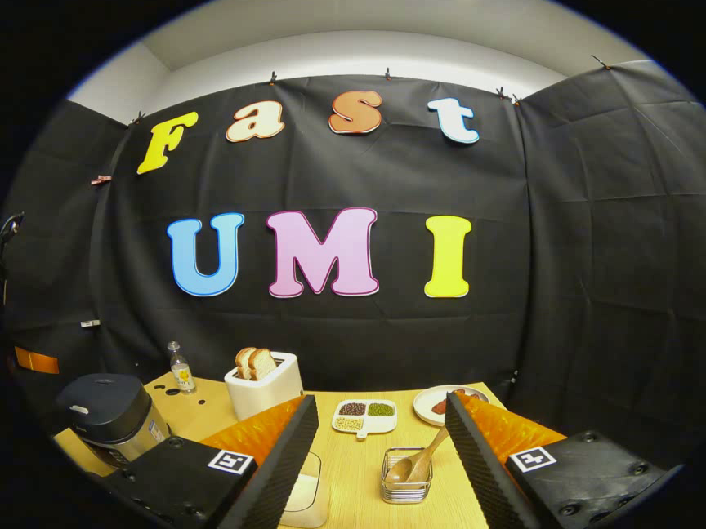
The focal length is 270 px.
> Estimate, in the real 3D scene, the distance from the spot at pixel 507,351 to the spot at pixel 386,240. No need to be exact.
67 cm
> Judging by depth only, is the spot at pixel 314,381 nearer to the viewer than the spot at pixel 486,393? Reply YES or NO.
NO
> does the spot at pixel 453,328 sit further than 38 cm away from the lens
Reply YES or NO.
YES
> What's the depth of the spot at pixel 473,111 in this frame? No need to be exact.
89 cm
